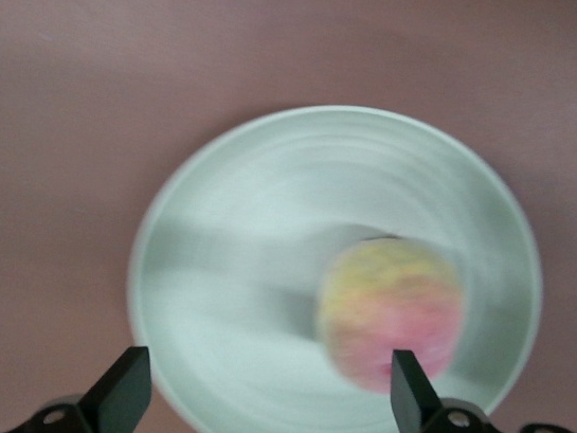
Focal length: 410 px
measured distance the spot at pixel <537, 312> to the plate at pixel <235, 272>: 17.2 centimeters.
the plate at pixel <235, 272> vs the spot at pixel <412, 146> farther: The plate at pixel <235, 272>.
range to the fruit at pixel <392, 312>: 21.4 centimeters.
